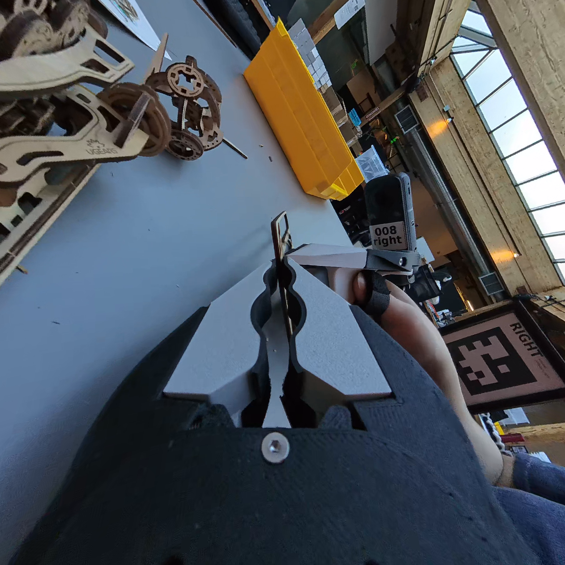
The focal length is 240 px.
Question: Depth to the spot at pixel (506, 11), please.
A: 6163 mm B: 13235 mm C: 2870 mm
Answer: C

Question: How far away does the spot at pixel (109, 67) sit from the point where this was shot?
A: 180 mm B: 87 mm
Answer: B

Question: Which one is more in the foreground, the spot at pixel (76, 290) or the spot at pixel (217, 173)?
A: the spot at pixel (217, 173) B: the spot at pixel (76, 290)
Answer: B

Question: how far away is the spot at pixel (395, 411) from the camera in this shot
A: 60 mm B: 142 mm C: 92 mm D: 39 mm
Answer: A

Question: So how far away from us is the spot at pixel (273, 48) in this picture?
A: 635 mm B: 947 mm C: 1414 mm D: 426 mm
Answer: D

